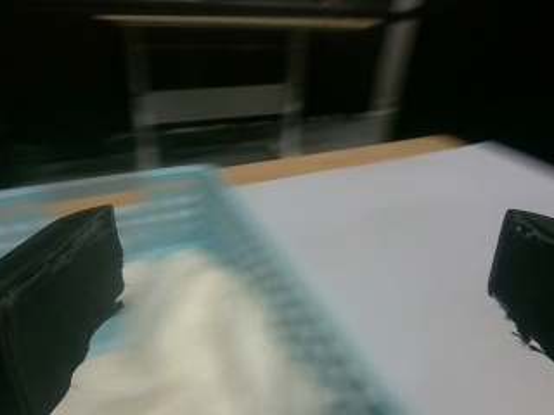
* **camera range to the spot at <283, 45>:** 2.0 m.
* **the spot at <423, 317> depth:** 0.3 m.
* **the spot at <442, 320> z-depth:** 0.3 m.
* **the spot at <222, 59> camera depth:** 1.9 m.
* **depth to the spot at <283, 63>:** 2.0 m.
